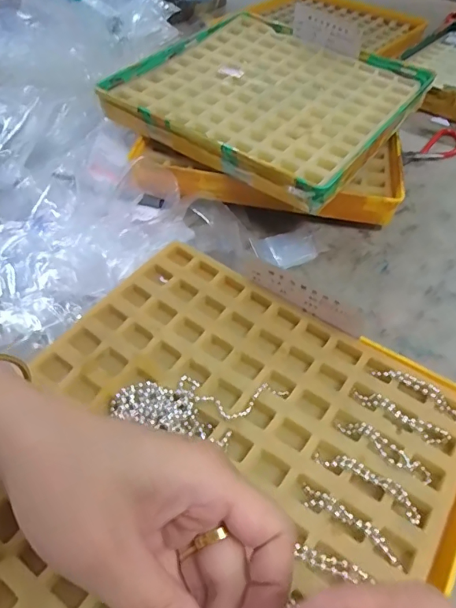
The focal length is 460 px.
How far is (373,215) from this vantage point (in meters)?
0.45

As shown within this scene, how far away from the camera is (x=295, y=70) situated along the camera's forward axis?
1.717ft

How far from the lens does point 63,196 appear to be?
0.45m

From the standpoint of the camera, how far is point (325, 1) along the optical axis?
840 millimetres

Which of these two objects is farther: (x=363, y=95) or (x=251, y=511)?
(x=363, y=95)

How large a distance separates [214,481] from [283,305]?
18.9 cm

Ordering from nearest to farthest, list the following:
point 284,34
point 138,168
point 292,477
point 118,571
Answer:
point 118,571 < point 292,477 < point 138,168 < point 284,34

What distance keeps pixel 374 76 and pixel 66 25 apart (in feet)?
1.19

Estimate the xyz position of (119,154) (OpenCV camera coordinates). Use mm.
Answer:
(-117, -163, 501)

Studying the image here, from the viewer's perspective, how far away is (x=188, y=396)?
0.29 m

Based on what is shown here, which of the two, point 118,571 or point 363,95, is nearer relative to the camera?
point 118,571

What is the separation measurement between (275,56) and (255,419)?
445 mm

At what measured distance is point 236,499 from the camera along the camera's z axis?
0.566ft

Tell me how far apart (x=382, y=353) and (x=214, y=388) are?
0.401ft

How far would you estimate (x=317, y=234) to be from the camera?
0.45 m

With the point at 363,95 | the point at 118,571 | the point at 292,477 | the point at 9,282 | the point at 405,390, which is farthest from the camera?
the point at 363,95

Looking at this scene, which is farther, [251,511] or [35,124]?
[35,124]

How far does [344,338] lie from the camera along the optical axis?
32.9cm

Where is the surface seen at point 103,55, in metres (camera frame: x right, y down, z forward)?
(-0.159, -0.317, 0.585)

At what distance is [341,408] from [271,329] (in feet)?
0.24

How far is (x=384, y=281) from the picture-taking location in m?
0.42

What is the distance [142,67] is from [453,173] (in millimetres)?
379

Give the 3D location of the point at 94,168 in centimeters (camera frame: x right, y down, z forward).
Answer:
(-14.5, -14.7, 50.1)
